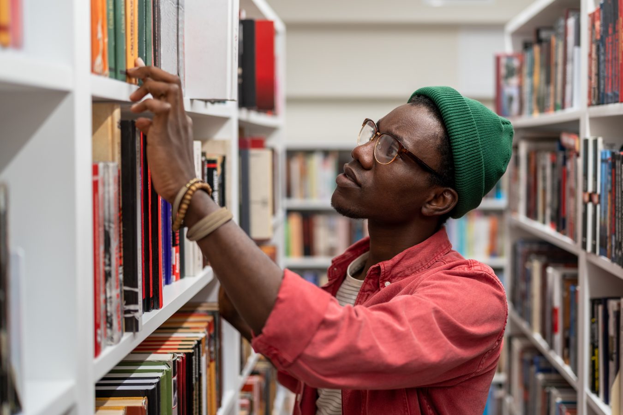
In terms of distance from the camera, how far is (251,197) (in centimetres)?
213

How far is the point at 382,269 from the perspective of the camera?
128cm

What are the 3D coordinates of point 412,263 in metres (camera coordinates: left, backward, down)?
(-0.21, -1.28, 0.12)

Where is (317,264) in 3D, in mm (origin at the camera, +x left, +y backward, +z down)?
(-34, -3633, 332)

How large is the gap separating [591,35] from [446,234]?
2.59 feet

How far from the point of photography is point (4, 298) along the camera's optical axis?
2.16 feet

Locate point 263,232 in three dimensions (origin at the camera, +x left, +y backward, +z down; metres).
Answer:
(0.17, -2.14, 0.08)

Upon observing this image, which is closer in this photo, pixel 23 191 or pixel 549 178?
pixel 23 191

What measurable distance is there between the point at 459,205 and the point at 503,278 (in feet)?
8.43

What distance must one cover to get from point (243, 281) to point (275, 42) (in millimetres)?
1844

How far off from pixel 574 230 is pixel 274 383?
1.46m

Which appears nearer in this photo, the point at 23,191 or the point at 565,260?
the point at 23,191

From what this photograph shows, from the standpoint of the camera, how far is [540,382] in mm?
2275

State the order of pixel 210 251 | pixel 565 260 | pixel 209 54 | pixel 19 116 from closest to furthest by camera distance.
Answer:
pixel 19 116 → pixel 210 251 → pixel 209 54 → pixel 565 260

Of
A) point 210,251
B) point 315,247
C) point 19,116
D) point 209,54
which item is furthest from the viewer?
point 315,247

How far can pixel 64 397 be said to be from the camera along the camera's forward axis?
2.44 ft

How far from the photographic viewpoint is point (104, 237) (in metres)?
0.84

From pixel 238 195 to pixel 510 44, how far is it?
1559 millimetres

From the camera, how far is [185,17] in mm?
1133

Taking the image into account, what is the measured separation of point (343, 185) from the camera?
4.20 feet

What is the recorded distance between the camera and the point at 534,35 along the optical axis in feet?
8.45

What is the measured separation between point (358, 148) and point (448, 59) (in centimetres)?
292

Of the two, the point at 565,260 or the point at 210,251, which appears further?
the point at 565,260
